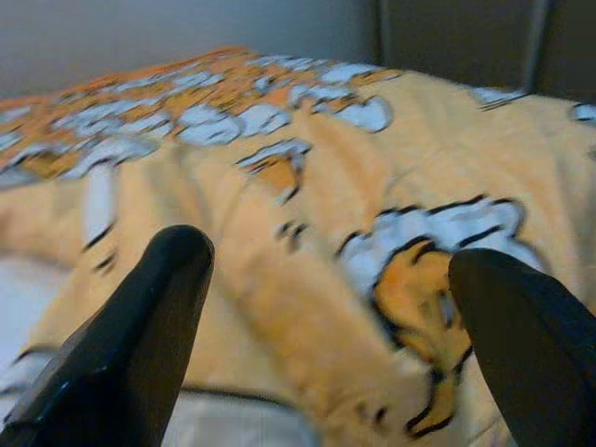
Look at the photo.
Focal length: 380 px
The picture puts point column 506, row 290 at a depth of 8.1cm.
The camera is separated from point column 291, row 301 by 25.8cm.
From the lens, point column 72, row 348 is about 6.1cm away.
The distance between the camera and point column 68, row 227 comes out to 37.1cm.
Between point column 151, row 83 and point column 353, row 402, the object deeper in the scene is point column 151, row 83.
The straight-line distance between point column 341, row 428 and point column 151, row 83 is 108.3cm.
Point column 341, row 428 appears at a camera distance of 23.7cm.
The distance of point column 291, row 301 from point column 68, row 227 is about 25.3cm.
